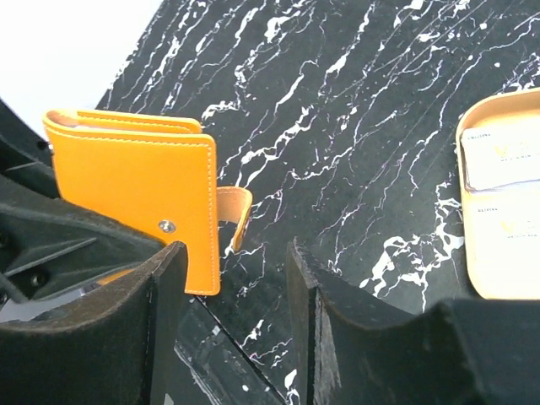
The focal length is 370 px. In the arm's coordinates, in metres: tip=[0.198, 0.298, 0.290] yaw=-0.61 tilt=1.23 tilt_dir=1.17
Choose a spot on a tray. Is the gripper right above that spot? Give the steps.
Tray: at (535, 278)
Where the gripper would land: (377, 289)
Error right in the image ≈ 0.134 m
Error up in the image ≈ 0.001 m
Image right, in the arm's axes = (cos(yaw), sin(yaw)) = (cos(-0.61), sin(-0.61)) = (0.820, -0.573)
Image up, in the arm's axes = (-sin(yaw), cos(yaw)) = (0.573, 0.820)
Move = error right · image right + error up · image up = 0.134 · (0.820, -0.573) + 0.001 · (0.573, 0.820) = (0.110, -0.076) m
Target = tip + move = (0.198, 0.298) + (0.110, -0.076) = (0.308, 0.222) m
Distance to move = √(0.110² + (-0.076)²) = 0.134 m
Lined up (within 0.02 m)? 0.134 ≥ 0.02, so no
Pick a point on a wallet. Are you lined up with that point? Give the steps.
Wallet: at (132, 159)
Where the gripper would land: (377, 289)
Error right in the image ≈ -0.038 m
Error up in the image ≈ 0.038 m
Image right, in the arm's axes = (cos(yaw), sin(yaw)) = (cos(-0.61), sin(-0.61)) = (0.820, -0.573)
Image up, in the arm's axes = (-sin(yaw), cos(yaw)) = (0.573, 0.820)
Move = error right · image right + error up · image up = -0.038 · (0.820, -0.573) + 0.038 · (0.573, 0.820) = (-0.009, 0.053) m
Target = tip + move = (0.198, 0.298) + (-0.009, 0.053) = (0.189, 0.351) m
Distance to move = √((-0.009)² + 0.053²) = 0.054 m
Lined up (within 0.02 m)? 0.054 ≥ 0.02, so no
